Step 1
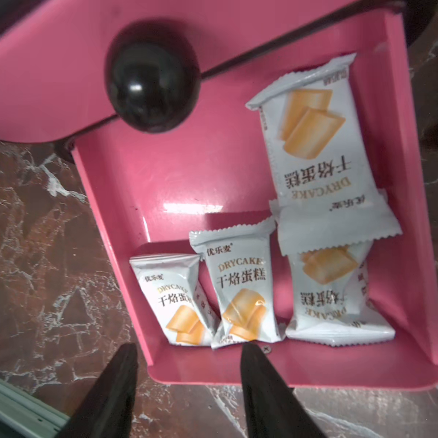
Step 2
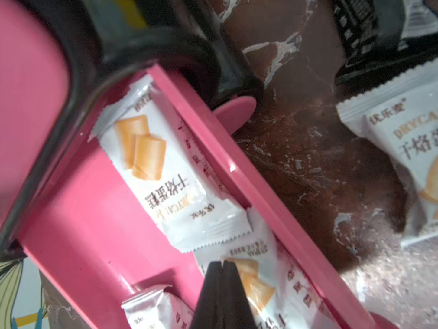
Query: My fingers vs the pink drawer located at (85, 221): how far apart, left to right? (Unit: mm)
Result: Left by 109 millimetres.
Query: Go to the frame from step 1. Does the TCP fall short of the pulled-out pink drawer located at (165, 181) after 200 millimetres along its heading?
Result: No.
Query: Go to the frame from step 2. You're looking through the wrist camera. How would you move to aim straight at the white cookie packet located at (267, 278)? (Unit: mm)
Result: Right by 22 millimetres, then down by 3 millimetres.
